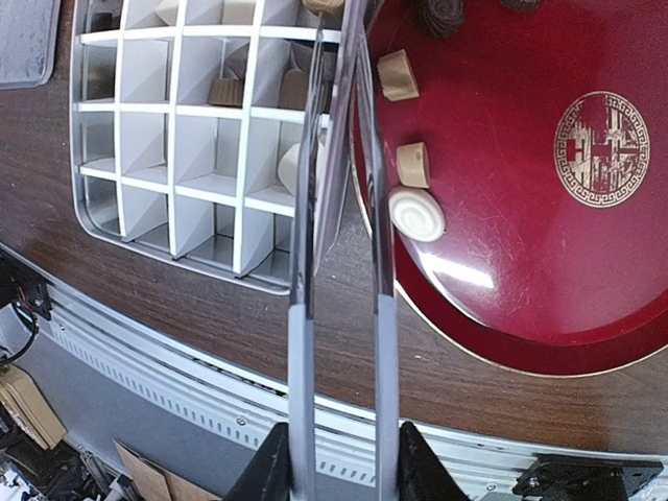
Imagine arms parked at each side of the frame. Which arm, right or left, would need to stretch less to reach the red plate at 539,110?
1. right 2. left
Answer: 1
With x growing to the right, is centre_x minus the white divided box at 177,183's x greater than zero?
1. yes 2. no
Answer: 1
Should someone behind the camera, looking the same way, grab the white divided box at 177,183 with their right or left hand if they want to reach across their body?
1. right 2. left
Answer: 1
